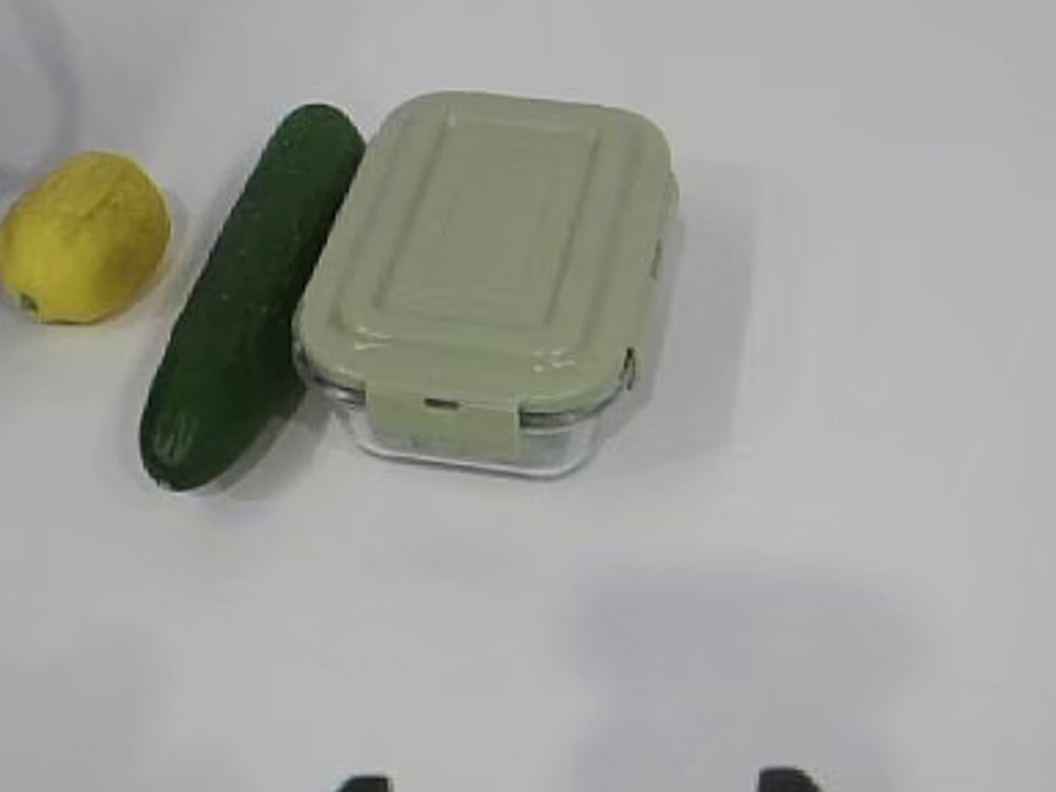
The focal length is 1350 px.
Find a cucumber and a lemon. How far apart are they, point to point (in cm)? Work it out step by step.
Cucumber: pixel (224, 378), depth ≈ 42.5 cm
Lemon: pixel (83, 240), depth ≈ 46.3 cm
Offset in the image plane ≈ 7.8 cm
Depth offset = 46.3 - 42.5 = 3.8 cm
Distance = √(offset in the image plane² + depth offset²) = √(7.8² + 3.8²) = 8.7 cm
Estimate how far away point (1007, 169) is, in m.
0.53
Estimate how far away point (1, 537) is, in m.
0.43
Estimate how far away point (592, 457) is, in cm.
44.7
